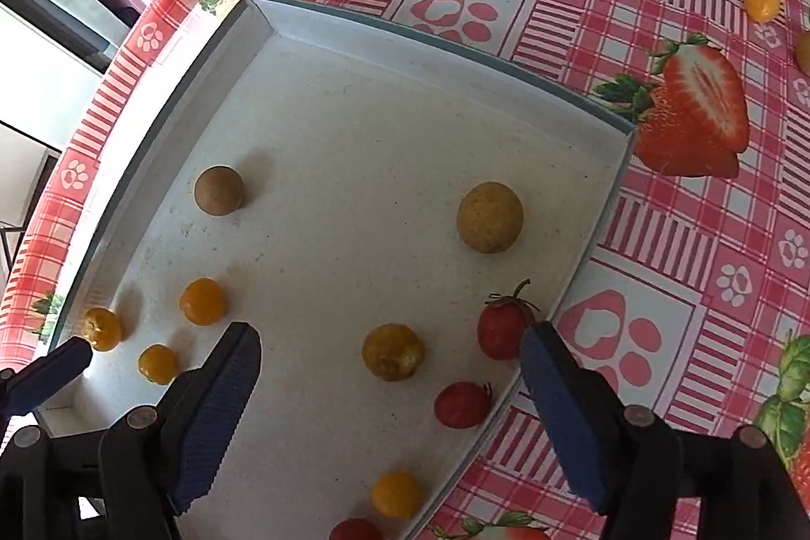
A gripper closing on the mottled yellow-brown fruit seen at column 491, row 214 needs an opening of about 25 mm.
The depth of the mottled yellow-brown fruit seen at column 491, row 214 is 153 mm.
The tray seen at column 358, row 128 appears at a camera distance of 203 mm.
